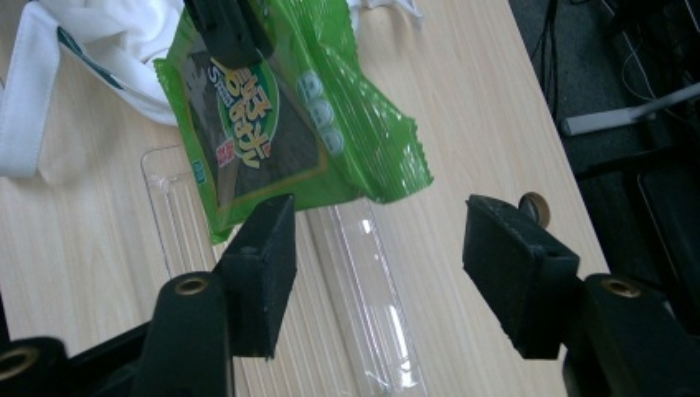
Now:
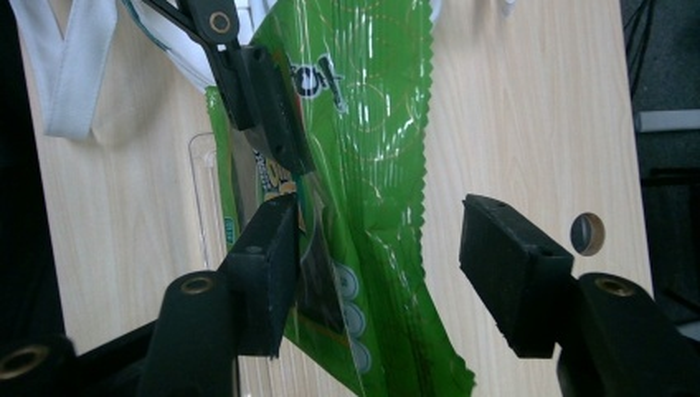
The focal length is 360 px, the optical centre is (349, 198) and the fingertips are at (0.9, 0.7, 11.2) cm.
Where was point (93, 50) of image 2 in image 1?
[37, 87]
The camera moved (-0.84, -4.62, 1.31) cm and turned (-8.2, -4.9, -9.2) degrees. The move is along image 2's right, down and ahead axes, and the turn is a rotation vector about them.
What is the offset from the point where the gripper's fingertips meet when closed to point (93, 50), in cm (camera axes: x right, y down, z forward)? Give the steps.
Same point in image 1: (37, 87)
Lens distortion: small
Without the rotation = (37, 87) rotated by (8.2, 4.9, 9.2) degrees = (95, -10)
Disparity in y = -10 - 50 = -60 px
Pixels from centre = -10 - 198 = -208 px
Depth = (focal length * move down - pixels from centre * move ahead) / disparity = (360 * (-4.62) - (-208) * 1.31) / (-60) = (-1663.2 - (-272.48)) / (-60) = -1390.72 / (-60) = 23.2 cm
Right of the camera ≈ -16.7 cm
Down from the camera ≈ -9.6 cm
Offset = (right, down, depth) - fingertips = (-16.7, -9.6, 23.2) - (0.9, 0.7, 11.2) = (-17.6, -10.3, 12.0) cm
Would closing now pinch that exact spot? no
